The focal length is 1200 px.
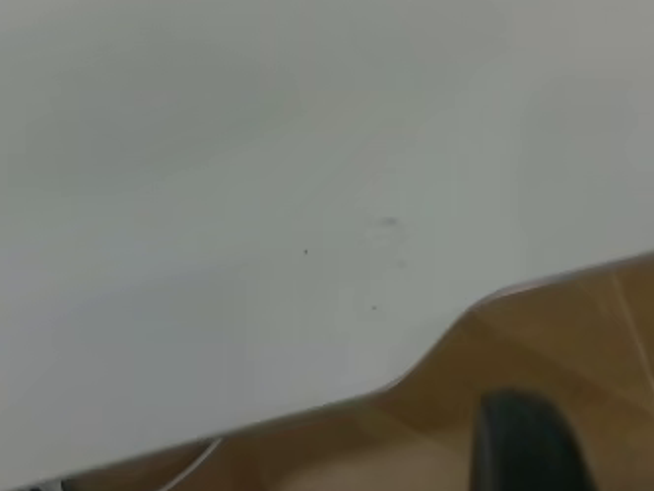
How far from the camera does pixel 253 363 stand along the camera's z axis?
0.450 m

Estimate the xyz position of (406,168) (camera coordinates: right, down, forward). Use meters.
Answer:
(0.031, -0.030, 0.468)

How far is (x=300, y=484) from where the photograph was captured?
4.192 feet

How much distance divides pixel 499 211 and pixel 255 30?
0.120m

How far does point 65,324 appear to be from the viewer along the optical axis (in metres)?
0.450

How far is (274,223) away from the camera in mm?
461

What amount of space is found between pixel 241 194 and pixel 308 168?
28 millimetres

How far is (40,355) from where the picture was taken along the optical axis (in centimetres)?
44.8

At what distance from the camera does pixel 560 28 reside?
0.482 m

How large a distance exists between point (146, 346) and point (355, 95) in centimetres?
12.7

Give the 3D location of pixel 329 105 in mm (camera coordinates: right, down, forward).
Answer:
(1, -55, 472)

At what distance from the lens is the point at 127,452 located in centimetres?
44.2

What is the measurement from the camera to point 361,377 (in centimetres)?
45.1

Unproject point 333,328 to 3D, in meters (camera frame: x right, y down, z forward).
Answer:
(0.003, 0.031, 0.454)

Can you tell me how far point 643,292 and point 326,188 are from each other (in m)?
0.953

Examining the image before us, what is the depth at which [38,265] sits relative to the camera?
17.90 inches

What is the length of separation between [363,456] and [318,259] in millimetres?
856
